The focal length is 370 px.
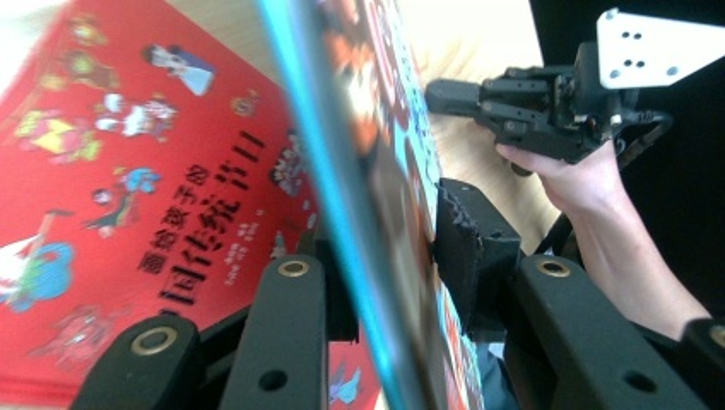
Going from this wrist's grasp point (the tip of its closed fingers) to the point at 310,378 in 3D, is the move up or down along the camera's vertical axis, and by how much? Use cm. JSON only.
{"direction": "down", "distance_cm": 2.2}

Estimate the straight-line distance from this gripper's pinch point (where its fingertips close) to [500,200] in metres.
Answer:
0.29

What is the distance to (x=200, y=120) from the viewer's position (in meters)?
0.18

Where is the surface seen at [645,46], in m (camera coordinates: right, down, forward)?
(0.171, -0.096, 0.223)

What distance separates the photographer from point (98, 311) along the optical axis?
154 millimetres

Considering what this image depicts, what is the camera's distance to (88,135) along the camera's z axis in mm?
151

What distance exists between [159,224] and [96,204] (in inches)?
1.01

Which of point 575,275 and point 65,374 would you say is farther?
point 65,374

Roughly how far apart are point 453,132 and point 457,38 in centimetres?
8.3

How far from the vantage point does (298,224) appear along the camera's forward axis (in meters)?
0.21

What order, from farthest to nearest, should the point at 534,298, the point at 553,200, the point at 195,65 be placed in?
the point at 553,200 > the point at 195,65 > the point at 534,298

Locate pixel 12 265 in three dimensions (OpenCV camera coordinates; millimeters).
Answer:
(-130, 23, 137)

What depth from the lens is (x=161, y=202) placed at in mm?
169

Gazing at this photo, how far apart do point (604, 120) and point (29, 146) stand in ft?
1.03

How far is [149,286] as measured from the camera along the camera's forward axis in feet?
0.55

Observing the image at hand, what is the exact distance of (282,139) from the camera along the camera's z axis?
20.9cm

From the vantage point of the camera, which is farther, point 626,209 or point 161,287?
point 626,209

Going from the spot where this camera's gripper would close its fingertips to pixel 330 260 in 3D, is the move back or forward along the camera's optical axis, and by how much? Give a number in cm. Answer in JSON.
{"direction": "back", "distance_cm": 2.8}

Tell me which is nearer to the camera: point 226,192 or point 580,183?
point 226,192

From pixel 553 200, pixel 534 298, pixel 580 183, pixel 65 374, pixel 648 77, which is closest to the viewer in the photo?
pixel 534 298

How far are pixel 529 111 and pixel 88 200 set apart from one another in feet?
0.91

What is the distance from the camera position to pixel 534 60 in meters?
0.41

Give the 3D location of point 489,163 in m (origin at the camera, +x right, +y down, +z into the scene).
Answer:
(0.123, -0.040, 0.359)

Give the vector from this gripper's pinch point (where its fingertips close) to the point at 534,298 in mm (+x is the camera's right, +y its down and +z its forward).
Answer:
(21, 15, -44)

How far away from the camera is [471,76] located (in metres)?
0.34

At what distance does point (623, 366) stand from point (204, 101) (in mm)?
187

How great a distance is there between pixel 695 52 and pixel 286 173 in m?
0.25
